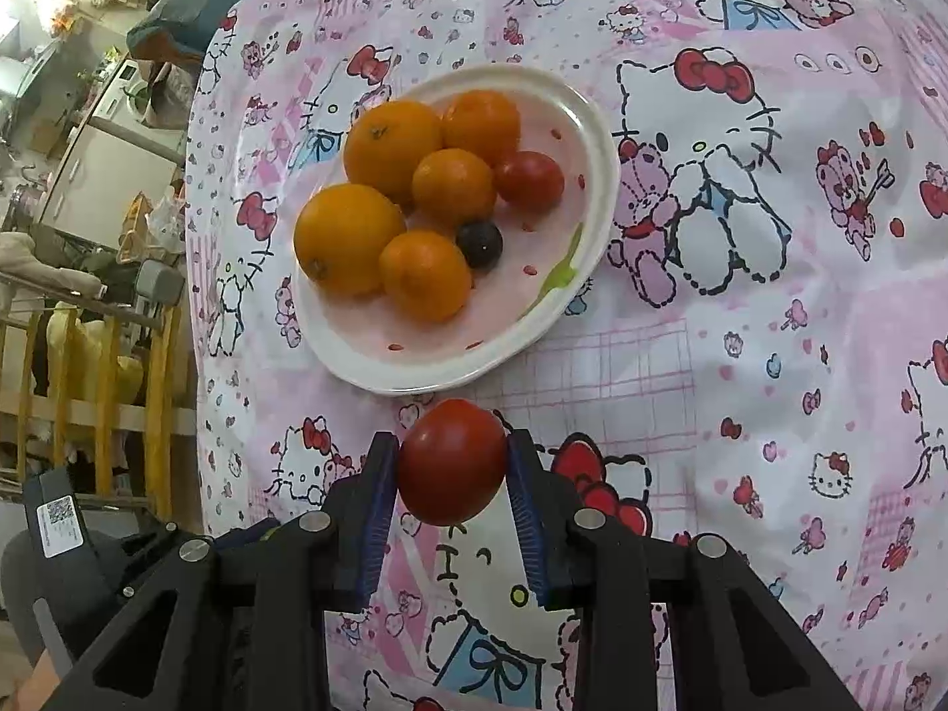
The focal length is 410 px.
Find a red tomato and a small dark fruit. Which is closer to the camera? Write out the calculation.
Red tomato: pixel (451, 460), depth ≈ 11.3 cm
Small dark fruit: pixel (477, 239), depth ≈ 19.0 cm
Compare the depths: 11.3 < 19.0
Closer to the camera: red tomato
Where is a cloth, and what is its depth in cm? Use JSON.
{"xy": [774, 363], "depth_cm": 11.5}
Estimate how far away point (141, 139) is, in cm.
174.6
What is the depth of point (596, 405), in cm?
15.6
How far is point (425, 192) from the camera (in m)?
0.20
